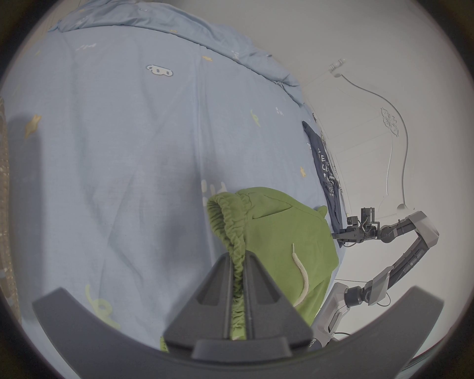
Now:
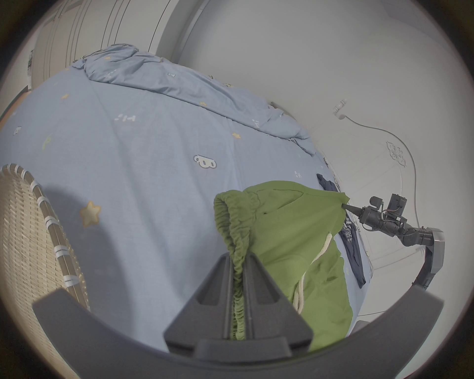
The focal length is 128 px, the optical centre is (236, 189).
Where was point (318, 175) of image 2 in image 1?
[303, 122]
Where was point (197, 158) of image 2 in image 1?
[150, 66]
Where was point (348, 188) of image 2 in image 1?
[335, 146]
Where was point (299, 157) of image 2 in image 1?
[284, 100]
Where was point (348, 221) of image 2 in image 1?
[331, 176]
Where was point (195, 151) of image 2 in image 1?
[150, 62]
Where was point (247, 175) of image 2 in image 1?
[212, 90]
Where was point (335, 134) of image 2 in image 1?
[327, 91]
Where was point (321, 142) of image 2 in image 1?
[312, 98]
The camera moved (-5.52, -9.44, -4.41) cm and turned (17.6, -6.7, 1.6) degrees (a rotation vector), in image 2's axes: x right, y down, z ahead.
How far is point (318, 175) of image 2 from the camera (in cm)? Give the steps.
Same point in image 1: (303, 122)
Lens distortion: too large to triangulate
Depth ≈ 65.0 cm
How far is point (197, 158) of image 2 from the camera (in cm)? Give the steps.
Same point in image 1: (150, 66)
Lens distortion: too large to triangulate
Depth ≈ 26.8 cm
